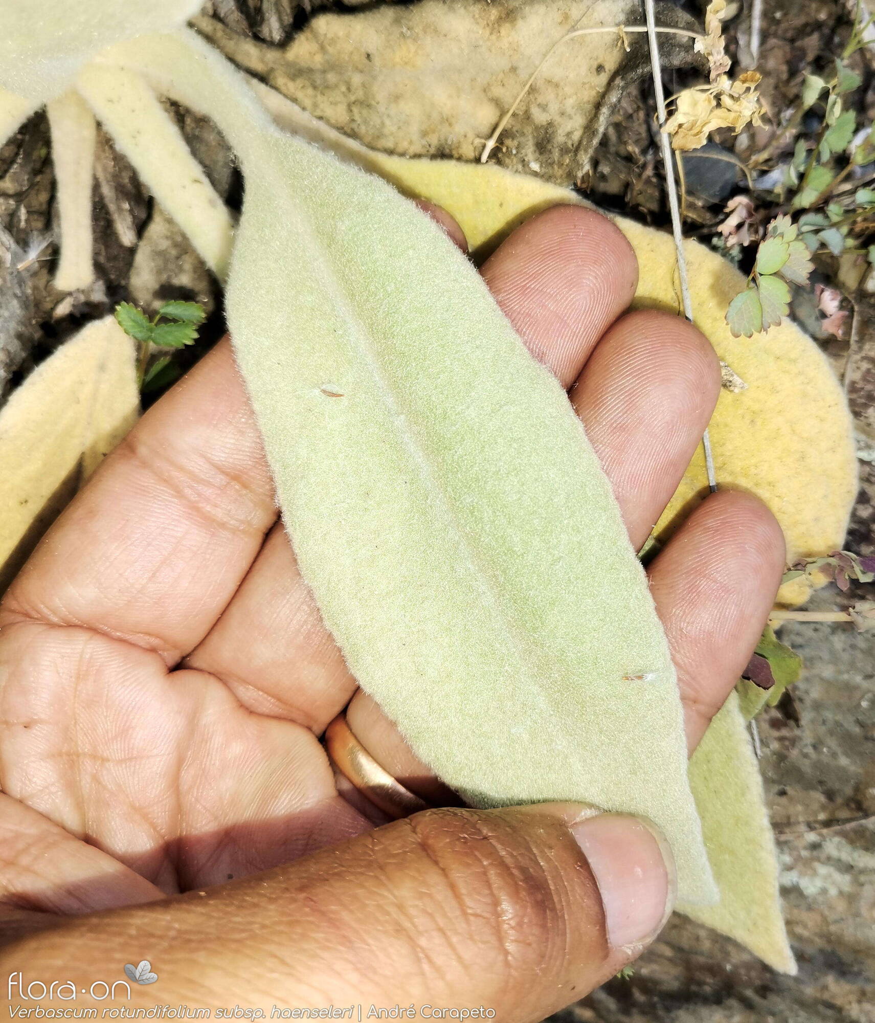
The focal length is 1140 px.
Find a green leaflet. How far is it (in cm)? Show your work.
Position in the image: (442, 490)
Edge pixels: (178, 36), (693, 901)
Size in pixels = √((693 - 178)² + (901 - 36)²) = 1007 px
Actual size ≈ 13.1 cm
Distance = focal length × actual size / size in pixels = 1140 × 13.1 / 1007 = 14.8 cm
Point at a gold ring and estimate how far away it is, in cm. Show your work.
Position in the image: (368, 772)
Edge pixels: (326, 728), (409, 815)
Size in pixels = √((409 - 326)² + (815 - 728)²) = 120 px
Actual size ≈ 1.8 cm
Distance = focal length × actual size / size in pixels = 1140 × 1.8 / 120 = 17.1 cm
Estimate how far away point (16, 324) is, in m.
0.17
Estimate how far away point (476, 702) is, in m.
0.15
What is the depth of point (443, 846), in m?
0.13
